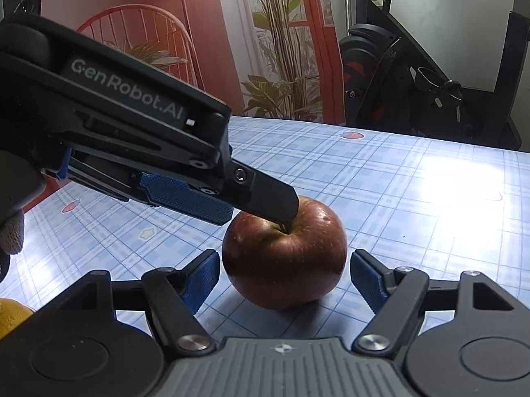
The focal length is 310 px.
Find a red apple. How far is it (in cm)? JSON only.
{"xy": [281, 266], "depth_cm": 12.1}
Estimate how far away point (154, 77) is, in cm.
7.5
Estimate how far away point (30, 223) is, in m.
0.319
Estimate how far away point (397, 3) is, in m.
1.078
